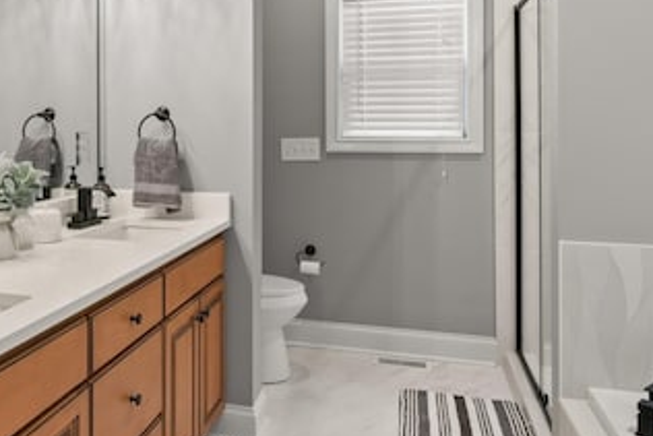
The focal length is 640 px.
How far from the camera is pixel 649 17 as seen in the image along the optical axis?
6.34 ft

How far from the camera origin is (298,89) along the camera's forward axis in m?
3.59

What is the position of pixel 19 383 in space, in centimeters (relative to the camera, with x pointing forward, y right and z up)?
(121, -59, -32)

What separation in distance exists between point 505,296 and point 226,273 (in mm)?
1631

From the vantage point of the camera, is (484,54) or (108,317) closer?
(108,317)

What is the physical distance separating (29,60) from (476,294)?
2.56 m

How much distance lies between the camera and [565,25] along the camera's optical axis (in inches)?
77.4

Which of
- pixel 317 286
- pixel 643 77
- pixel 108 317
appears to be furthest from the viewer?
pixel 317 286

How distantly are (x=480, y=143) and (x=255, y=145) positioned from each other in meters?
1.45

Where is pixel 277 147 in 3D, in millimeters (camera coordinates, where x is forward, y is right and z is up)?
(3658, -286, 407)

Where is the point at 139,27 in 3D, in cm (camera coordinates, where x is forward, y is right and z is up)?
(252, -78, 79)

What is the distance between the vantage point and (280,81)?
3.60 meters

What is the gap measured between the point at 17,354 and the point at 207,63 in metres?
1.58

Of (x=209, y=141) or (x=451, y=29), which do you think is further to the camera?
(x=451, y=29)

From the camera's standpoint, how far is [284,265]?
3.72 m

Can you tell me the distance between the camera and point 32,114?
2123 millimetres

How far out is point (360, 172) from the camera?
3.62m

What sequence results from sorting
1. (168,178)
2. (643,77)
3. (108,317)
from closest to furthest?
(108,317) < (643,77) < (168,178)

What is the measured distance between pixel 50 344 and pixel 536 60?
7.39 ft

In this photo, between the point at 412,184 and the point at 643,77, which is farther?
the point at 412,184

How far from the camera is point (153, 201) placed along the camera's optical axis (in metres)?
2.41

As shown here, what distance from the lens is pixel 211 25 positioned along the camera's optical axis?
97.7 inches

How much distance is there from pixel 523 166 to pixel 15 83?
2.30 m
